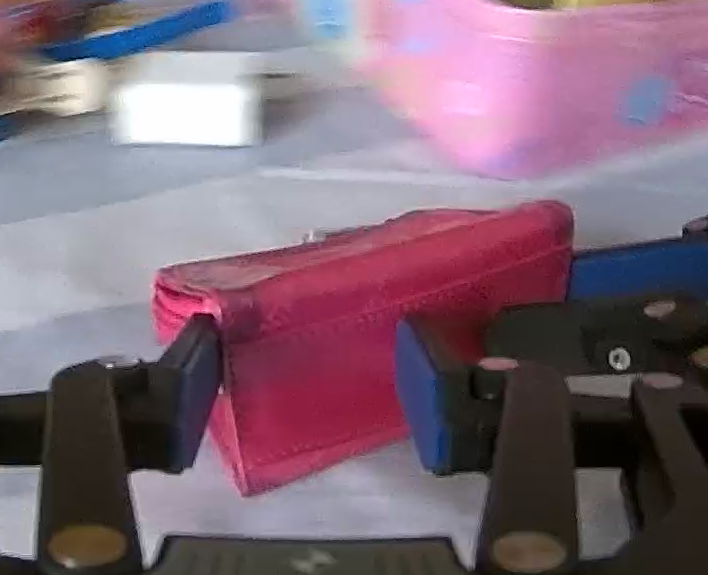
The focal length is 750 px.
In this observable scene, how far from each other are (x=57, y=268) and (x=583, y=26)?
0.205m

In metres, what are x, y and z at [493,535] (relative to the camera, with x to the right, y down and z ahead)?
(0.013, 0.024, 0.068)

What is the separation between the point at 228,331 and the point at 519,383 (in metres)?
0.062

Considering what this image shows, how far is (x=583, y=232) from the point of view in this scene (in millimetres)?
259

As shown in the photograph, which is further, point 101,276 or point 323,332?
point 101,276

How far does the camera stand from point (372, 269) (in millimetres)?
153

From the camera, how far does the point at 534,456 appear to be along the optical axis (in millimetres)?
82

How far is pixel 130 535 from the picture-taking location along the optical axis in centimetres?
6.7

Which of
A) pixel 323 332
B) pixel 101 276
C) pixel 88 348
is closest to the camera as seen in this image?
pixel 323 332

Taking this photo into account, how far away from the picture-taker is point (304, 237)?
0.813 ft

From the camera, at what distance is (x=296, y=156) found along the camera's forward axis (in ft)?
0.948

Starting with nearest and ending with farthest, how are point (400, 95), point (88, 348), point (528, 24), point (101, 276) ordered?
point (88, 348) < point (101, 276) < point (528, 24) < point (400, 95)

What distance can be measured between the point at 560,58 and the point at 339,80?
0.404 feet

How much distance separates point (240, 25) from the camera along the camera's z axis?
413 mm

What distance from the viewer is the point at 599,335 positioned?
0.140 meters

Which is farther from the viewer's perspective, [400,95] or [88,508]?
[400,95]

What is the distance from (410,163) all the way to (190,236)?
0.094m

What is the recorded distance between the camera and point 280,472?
16.4 centimetres

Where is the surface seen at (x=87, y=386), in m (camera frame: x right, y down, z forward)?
(-0.035, 0.014, 0.095)

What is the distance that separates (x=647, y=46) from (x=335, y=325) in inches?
8.04

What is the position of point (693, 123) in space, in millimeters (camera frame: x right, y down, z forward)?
(161, -71, 320)

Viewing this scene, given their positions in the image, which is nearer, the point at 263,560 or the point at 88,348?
the point at 263,560

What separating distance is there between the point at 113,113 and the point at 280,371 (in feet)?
0.677
